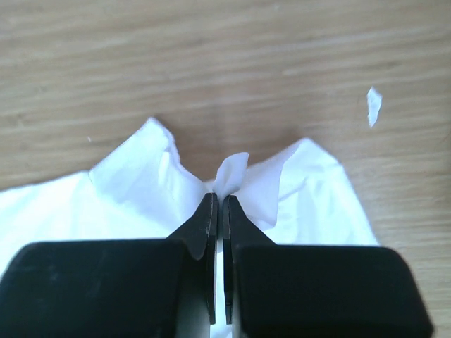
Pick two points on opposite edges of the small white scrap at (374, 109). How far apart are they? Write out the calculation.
Physical span ≈ 2.6 cm
Edge pixels: (374, 89), (374, 122)
Span in pixels = 122 − 89 = 33 px
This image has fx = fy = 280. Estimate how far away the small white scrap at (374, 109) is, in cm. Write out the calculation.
Depth = focal length × physical span / span in pixels = 280 × 2.6 / 33 = 22.1 cm
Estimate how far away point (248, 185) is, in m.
0.22
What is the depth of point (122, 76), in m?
0.24
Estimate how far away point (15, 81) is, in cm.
25.1
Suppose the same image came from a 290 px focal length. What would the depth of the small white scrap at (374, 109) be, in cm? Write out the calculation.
Depth = focal length × physical span / span in pixels = 290 × 2.6 / 33 = 22.8 cm
